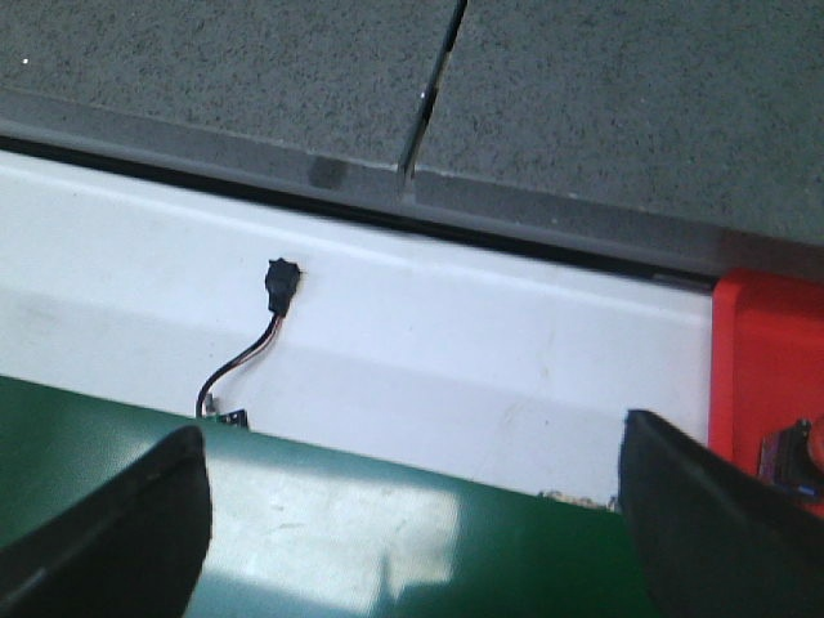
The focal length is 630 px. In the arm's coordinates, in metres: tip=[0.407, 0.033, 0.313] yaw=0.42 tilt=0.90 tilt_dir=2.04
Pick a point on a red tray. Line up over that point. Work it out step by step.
Red tray: pixel (767, 316)
Spot straight below the gripper: (451, 594)
Error right in the picture ≈ 0.217 m
Error up in the picture ≈ 0.166 m
Picture right, in the arm's axes = (cos(yaw), sin(yaw)) = (cos(0.42), sin(0.42)) = (0.913, 0.408)
Picture up, in the arm's axes = (-sin(yaw), cos(yaw)) = (-0.408, 0.913)
Move = error right × picture right + error up × picture up = 0.217 × (0.913, 0.408) + 0.166 × (-0.408, 0.913) = (0.130, 0.240) m
Goal = tip + move = (0.407, 0.033) + (0.130, 0.240) = (0.537, 0.273) m
Distance to move = √(0.130² + 0.240²) = 0.273 m
Already lined up (within 0.02 m)? 0.273 ≥ 0.02, so no
